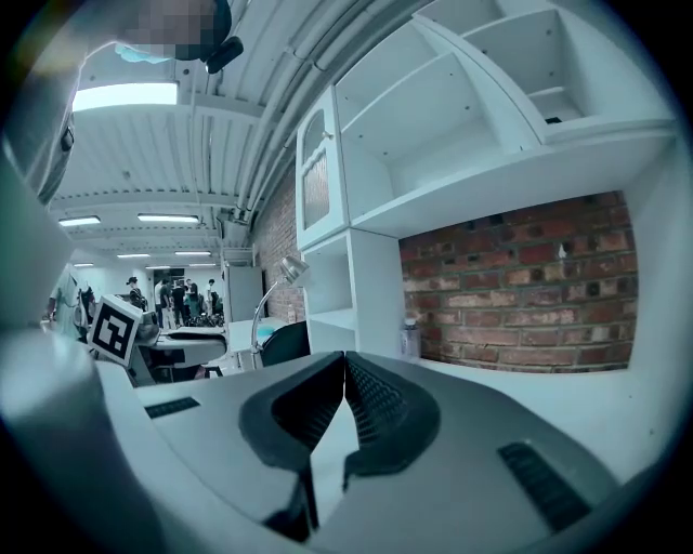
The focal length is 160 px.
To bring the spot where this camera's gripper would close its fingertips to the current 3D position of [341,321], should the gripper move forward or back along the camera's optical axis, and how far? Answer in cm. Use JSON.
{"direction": "forward", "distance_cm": 34.9}

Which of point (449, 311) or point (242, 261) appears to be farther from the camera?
point (242, 261)

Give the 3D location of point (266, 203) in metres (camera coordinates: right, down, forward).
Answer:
(-1.277, -1.098, 2.309)

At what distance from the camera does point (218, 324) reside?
385.0cm

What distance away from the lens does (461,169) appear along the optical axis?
1.215 ft

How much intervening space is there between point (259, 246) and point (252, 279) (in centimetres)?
77.1

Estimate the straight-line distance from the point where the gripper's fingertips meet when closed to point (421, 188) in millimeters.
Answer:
286

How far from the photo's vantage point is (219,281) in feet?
15.436

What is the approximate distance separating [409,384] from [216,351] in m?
0.262

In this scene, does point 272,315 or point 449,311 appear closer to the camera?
point 449,311

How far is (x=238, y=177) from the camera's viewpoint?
6.797 feet

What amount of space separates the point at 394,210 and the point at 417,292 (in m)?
0.367

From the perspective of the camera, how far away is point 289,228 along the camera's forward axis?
154.2 cm

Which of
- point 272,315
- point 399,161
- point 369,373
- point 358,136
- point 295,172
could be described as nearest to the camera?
point 369,373

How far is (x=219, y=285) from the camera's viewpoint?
4.687 m

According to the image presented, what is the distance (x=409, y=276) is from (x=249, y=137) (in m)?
2.284

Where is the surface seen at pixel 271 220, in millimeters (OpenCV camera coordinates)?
(-1058, -736, 2074)

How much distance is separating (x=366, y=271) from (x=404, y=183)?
0.361 meters

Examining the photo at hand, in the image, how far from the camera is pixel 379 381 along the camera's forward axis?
73 millimetres

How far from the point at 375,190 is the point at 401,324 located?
1.436 ft

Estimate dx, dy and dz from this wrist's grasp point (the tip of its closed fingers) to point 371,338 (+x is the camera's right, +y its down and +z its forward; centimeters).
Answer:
(7.0, 11.8, 30.6)

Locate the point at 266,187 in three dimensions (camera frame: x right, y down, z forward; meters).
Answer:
(-1.158, -1.227, 2.039)

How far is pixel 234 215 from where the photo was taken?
8.456 ft

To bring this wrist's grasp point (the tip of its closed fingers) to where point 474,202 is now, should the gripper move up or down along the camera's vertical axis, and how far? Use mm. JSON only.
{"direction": "up", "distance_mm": 199}

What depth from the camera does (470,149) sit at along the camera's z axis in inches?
13.33

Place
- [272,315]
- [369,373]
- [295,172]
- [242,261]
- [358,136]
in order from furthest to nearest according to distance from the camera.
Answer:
[242,261], [272,315], [295,172], [358,136], [369,373]

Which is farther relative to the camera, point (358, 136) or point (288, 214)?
point (288, 214)
